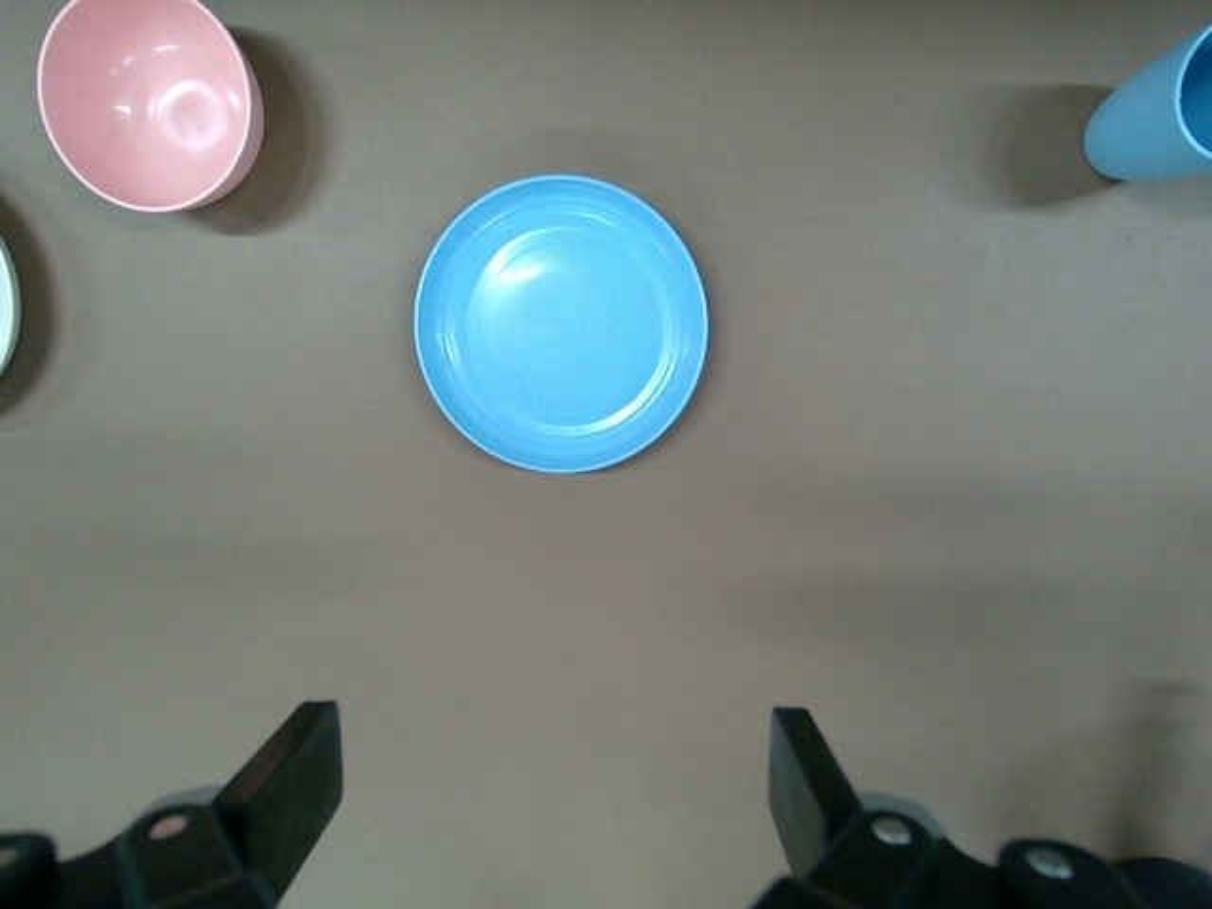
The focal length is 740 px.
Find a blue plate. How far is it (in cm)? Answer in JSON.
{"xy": [561, 303], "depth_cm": 51.1}
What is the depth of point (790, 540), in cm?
54.1
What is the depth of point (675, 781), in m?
0.58
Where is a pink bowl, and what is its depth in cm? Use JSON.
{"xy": [148, 95], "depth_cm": 49.1}
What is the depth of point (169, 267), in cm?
52.4
